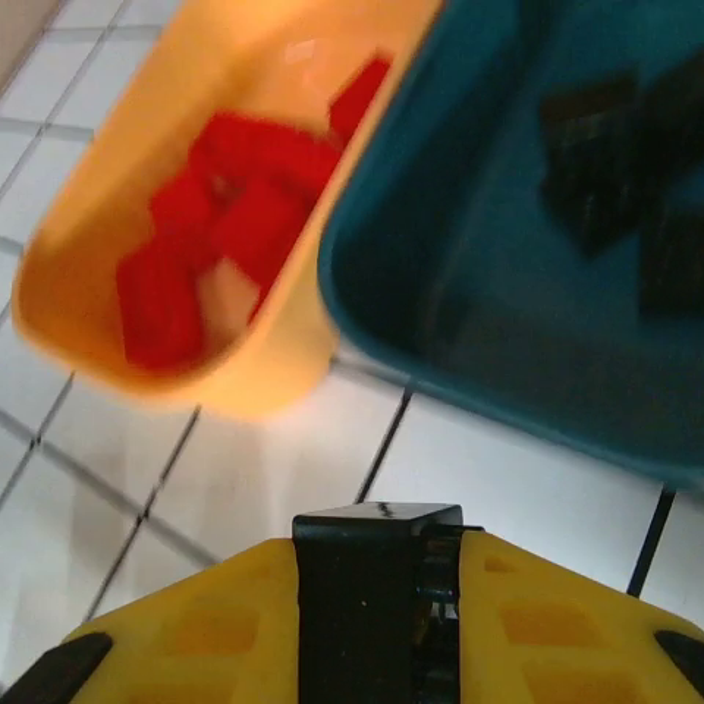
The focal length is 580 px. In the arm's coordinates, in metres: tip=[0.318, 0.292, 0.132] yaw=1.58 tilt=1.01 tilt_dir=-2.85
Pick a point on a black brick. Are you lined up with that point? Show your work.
Black brick: at (376, 587)
Spot straight below the gripper: (376, 572)
Error right in the picture ~ 0.008 m
Error up in the picture ~ -0.005 m
Picture right, in the arm's axes = (cos(yaw), sin(yaw)) = (cos(1.58), sin(1.58)) = (-0.009, 1.000)
Picture up, in the arm's axes = (-sin(yaw), cos(yaw)) = (-1.000, -0.009)
Move = error right * picture right + error up * picture up = 0.008 * (-0.009, 1.000) + (-0.005) * (-1.000, -0.009) = (0.005, 0.008) m
Target = tip + move = (0.318, 0.292) + (0.005, 0.008) = (0.323, 0.300) m
Length of the move = sqrt(0.005**2 + 0.008**2) = 0.009 m
Lined up (within 0.02 m)? 0.009 < 0.02, so yes
